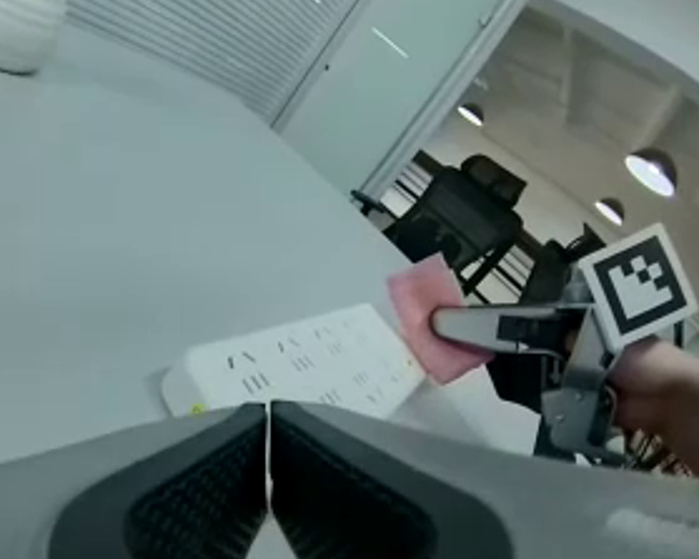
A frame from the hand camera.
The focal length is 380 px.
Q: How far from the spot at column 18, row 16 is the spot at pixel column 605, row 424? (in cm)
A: 61.9cm or so.
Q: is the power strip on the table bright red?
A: no, the power strip is white.
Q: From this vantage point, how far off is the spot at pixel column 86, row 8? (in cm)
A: 54.5cm or so.
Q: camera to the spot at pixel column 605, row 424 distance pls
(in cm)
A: I'd estimate 25.6cm.
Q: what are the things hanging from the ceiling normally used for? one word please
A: lighting
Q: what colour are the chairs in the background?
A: black
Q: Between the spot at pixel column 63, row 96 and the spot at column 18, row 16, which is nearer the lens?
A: Pretty sure it's the spot at column 18, row 16.
